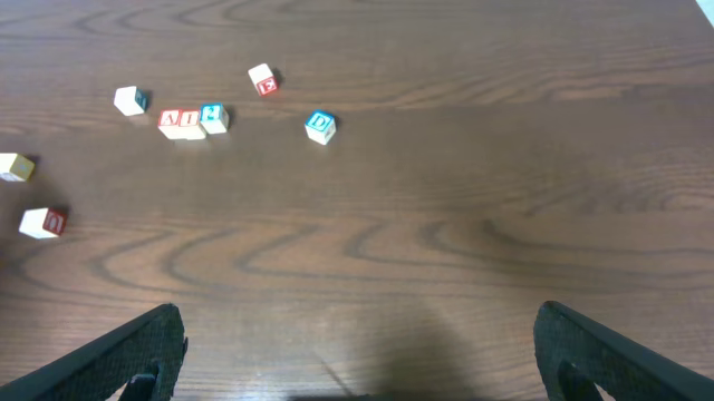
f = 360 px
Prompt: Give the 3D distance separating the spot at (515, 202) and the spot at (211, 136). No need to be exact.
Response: 43 cm

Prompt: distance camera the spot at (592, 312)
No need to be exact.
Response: 39 cm

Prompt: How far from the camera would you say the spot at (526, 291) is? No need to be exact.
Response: 41 cm

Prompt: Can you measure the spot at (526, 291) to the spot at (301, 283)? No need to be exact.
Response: 26 cm

